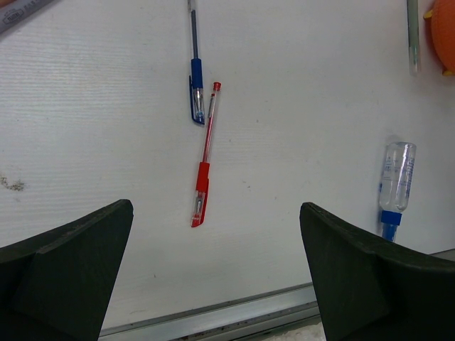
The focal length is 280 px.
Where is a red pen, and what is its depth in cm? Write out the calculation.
Position in the image: (202, 174)
Opposite edges: (197, 226), (215, 82)
Apparent size = sqrt((215 - 197)^2 + (226 - 82)^2) = 145 px
True size ≈ 14.7 cm
Distance from the camera = focal length * true size / apparent size = 280 * 14.7 / 145 = 28.4 cm
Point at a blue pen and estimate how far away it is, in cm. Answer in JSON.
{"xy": [196, 87], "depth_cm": 27.4}
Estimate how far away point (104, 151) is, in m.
0.252
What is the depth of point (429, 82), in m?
0.398
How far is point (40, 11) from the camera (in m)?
0.234
